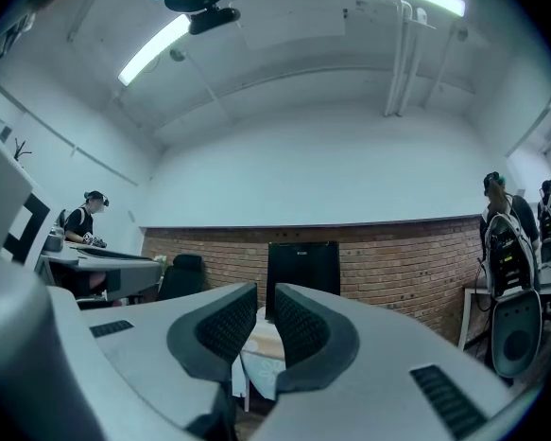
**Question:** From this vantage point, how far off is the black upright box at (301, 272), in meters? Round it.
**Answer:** 0.78 m or so.

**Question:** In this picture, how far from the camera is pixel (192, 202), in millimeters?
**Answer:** Somewhere near 1660 mm.

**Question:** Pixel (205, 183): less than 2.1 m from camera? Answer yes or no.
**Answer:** yes

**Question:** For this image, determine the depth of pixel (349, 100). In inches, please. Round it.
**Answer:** Somewhere near 59 in.

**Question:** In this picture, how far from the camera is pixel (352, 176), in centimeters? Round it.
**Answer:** Roughly 124 cm from the viewpoint.

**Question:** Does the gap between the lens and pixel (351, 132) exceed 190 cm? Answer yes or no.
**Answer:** no

